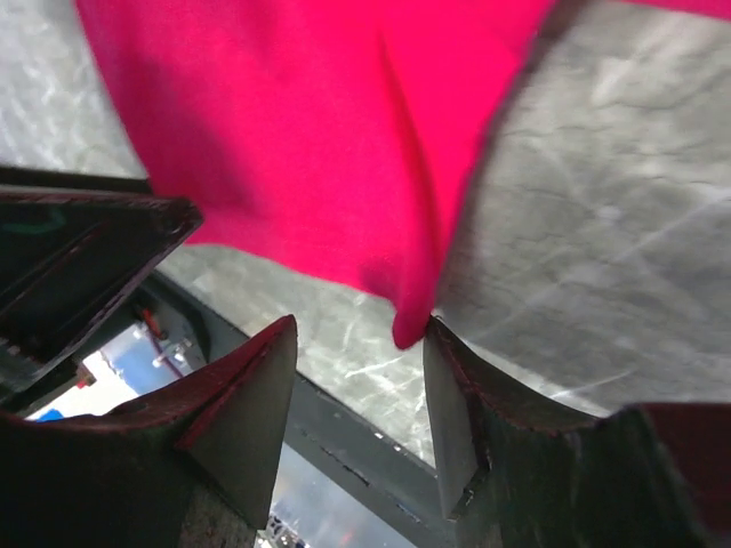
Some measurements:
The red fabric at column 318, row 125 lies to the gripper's left.
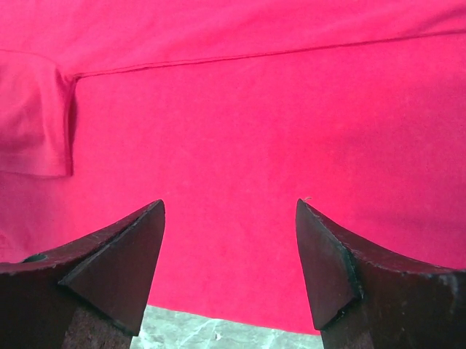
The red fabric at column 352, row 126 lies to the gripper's right.
